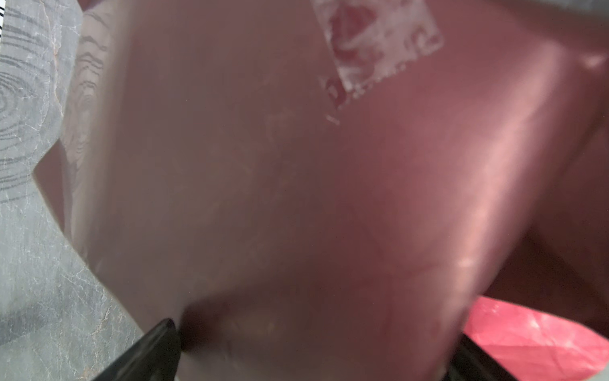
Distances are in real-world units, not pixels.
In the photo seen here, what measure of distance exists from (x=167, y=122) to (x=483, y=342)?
0.491 ft

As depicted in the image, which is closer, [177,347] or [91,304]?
[177,347]

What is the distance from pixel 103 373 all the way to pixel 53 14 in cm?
33.0

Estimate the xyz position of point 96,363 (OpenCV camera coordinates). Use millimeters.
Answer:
(-207, 159, 277)

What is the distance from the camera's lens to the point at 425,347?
2.73 inches

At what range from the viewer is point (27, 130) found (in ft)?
0.963

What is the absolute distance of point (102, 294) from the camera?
26.0cm

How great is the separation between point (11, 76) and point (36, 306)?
9.84 inches

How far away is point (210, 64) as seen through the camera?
2.90 inches

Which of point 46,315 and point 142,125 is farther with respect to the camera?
point 46,315

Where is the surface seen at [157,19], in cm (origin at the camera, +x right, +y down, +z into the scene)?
(-4.7, -5.1, 8.3)

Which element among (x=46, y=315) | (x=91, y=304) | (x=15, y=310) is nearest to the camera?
(x=91, y=304)

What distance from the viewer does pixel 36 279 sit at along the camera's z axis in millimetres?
319

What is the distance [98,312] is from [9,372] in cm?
26.1

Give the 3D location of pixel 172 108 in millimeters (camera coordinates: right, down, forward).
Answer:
(-41, -24, 83)

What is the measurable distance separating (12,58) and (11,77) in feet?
0.065

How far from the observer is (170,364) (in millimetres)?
91

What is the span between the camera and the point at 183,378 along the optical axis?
0.104m

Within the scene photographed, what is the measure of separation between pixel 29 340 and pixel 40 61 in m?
0.312

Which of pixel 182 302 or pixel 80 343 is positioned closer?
pixel 182 302

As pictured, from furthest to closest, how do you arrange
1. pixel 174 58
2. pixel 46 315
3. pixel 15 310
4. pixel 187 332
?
pixel 15 310 > pixel 46 315 > pixel 187 332 > pixel 174 58

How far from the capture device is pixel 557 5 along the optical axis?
0.336 feet

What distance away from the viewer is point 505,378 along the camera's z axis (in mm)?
68
